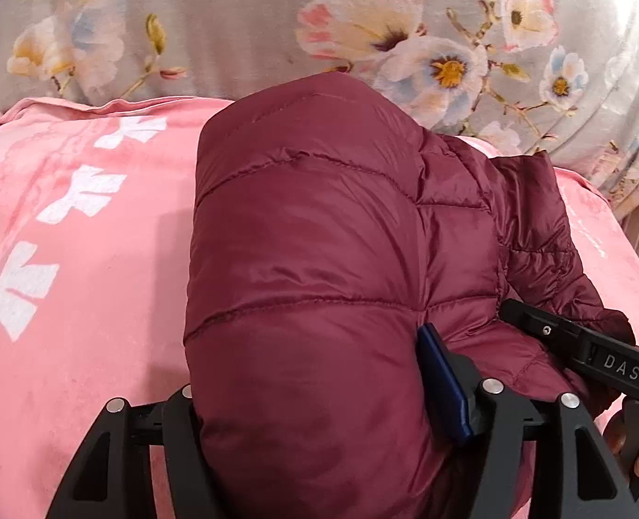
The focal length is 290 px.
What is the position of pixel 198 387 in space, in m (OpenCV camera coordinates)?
(-0.037, 0.038, 0.075)

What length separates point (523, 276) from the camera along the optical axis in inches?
6.12

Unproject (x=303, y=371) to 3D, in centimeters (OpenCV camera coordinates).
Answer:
(-0.4, 2.8, 6.8)

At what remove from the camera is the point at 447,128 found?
0.482m

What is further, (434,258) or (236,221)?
(434,258)

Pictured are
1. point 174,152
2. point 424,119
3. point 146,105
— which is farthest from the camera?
point 424,119

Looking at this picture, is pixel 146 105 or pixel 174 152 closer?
pixel 174 152

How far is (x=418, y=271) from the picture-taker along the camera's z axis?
119 millimetres

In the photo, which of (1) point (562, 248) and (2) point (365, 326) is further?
(1) point (562, 248)

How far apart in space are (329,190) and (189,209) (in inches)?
7.81

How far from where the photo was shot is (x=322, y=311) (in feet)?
0.259

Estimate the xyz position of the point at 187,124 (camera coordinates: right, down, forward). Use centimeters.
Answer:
(-19.4, -19.2, 35.0)

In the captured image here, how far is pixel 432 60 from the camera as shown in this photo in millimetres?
352

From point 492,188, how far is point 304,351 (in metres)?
0.164

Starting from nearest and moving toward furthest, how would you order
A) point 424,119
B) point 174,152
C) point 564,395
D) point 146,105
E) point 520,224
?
point 564,395
point 520,224
point 174,152
point 146,105
point 424,119

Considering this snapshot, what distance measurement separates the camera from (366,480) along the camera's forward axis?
0.055 m

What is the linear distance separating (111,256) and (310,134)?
188mm

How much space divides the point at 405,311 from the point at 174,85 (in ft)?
1.538

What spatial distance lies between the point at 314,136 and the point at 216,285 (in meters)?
0.067

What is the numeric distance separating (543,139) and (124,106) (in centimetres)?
83.9

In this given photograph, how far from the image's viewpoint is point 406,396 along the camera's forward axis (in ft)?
0.249

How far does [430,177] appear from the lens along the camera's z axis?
5.62 inches

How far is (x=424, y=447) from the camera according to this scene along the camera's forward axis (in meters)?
0.069
